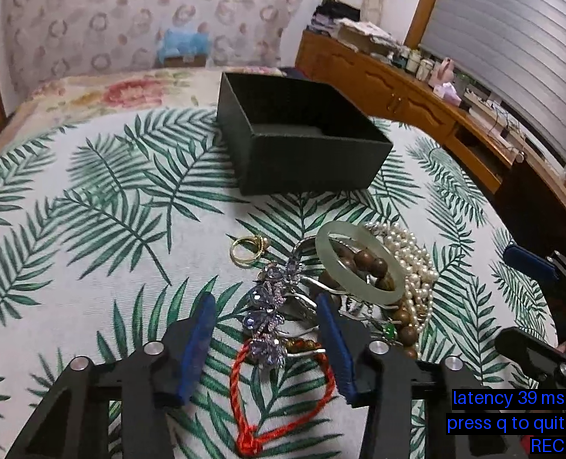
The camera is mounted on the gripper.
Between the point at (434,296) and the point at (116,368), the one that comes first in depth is the point at (116,368).
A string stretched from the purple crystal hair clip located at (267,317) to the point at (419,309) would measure 11.2 centimetres.
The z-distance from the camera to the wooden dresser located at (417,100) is 117.5 centimetres.
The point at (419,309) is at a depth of 16.5 centimetres.
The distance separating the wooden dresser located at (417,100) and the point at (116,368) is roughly 155.8 centimetres.
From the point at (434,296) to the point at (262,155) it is 17.5 centimetres.
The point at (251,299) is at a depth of 14.6 centimetres.
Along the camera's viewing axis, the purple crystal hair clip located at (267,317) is 13.2 centimetres out.
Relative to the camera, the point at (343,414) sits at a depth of 11.7 centimetres.
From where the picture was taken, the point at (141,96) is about 83.1 centimetres away.
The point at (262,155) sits 17.0 centimetres from the camera.
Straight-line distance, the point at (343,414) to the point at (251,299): 8.7 centimetres.
